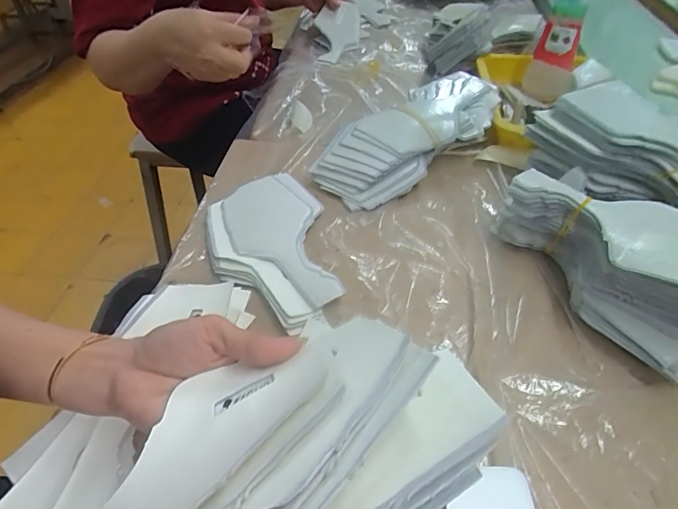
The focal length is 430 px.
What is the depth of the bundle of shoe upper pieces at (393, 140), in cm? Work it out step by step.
Edge pixels: (319, 187), (497, 88)
Physical size ≈ 26.4 cm
Size in the image = √((497 - 319)² + (187 - 88)²) = 204 px
Depth = focal length · physical size / size in the image = 430 · 26.4 / 204 = 55.6 cm
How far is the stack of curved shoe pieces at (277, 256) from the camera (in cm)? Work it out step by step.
Edge pixels: (223, 199), (320, 313)
Physical size ≈ 15.7 cm
Size in the image = √((320 - 223)² + (313 - 199)²) = 150 px
Depth = focal length · physical size / size in the image = 430 · 15.7 / 150 = 45.0 cm
